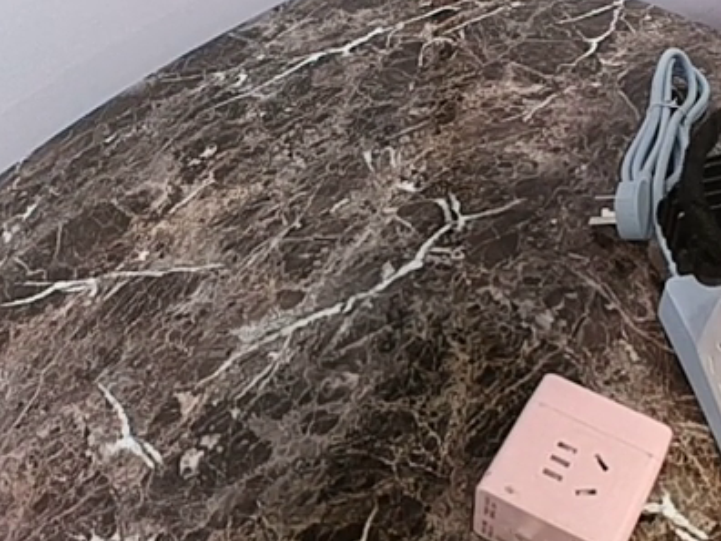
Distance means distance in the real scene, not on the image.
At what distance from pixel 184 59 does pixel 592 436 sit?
1.749 feet

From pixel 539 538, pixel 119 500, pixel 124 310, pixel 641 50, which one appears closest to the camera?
pixel 539 538

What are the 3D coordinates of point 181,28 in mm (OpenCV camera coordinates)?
(-192, -255, 611)

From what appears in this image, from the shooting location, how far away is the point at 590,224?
37.3 cm

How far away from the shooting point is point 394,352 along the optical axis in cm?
33.1

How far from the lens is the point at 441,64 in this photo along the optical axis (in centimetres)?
51.9

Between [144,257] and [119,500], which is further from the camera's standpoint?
[144,257]

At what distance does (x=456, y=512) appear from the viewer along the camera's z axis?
0.267m

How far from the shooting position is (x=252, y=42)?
1.942 feet

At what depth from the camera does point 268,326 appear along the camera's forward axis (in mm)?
353

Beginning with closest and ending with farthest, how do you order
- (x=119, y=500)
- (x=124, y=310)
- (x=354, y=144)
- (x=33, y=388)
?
(x=119, y=500) < (x=33, y=388) < (x=124, y=310) < (x=354, y=144)

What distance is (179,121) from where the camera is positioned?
51.3 cm

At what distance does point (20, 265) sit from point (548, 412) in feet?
1.258

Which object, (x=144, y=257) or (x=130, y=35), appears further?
(x=130, y=35)

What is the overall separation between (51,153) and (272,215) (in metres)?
0.254

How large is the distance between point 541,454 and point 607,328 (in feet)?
0.418

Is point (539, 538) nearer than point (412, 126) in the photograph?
Yes

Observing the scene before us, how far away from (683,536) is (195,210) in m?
0.363

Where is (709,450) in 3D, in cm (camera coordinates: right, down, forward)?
(17.0, 8.8, 26.4)

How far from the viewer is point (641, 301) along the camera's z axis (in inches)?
12.97

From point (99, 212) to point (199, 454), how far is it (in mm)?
230

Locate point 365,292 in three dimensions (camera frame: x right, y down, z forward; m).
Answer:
(0.003, 0.013, 0.360)

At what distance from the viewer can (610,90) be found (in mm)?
470
